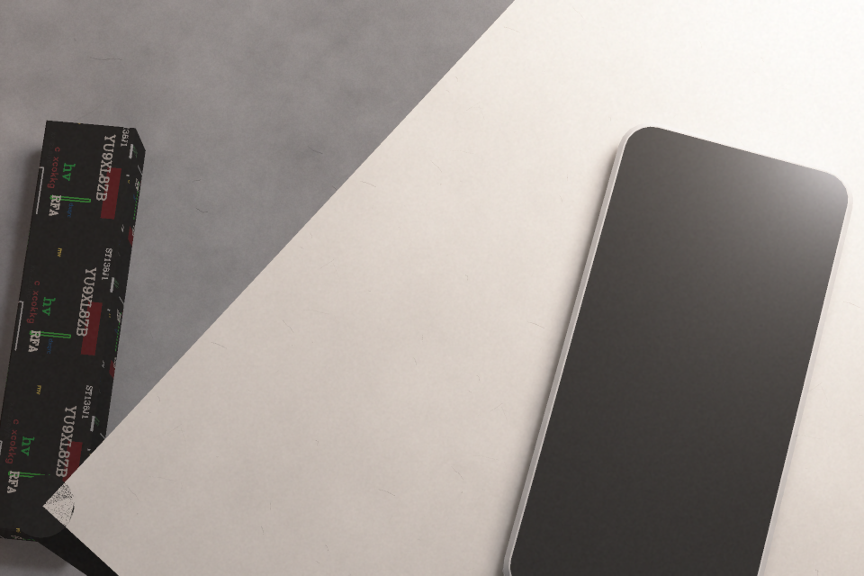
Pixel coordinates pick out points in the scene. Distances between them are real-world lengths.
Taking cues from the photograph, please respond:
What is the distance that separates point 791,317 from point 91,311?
0.44m

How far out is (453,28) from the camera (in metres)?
1.02

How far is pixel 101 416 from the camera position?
37.41 inches

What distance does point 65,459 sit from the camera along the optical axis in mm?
929

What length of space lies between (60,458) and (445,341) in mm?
371

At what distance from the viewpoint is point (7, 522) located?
921 mm

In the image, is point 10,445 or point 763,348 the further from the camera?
point 10,445

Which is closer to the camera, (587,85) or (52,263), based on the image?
(587,85)

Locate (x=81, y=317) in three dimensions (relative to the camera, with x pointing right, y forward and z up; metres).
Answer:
(-0.169, 0.947, -0.014)

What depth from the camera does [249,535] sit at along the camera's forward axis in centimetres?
59.4

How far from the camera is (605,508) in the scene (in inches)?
23.14

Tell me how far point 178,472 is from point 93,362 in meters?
0.35

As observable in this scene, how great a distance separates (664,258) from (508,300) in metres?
0.05

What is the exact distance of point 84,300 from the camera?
949mm

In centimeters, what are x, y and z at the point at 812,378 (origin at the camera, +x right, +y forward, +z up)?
(11.7, 60.6, -2.8)

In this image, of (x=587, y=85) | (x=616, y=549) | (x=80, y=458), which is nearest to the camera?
(x=616, y=549)

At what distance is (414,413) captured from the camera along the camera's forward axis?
60.4 cm
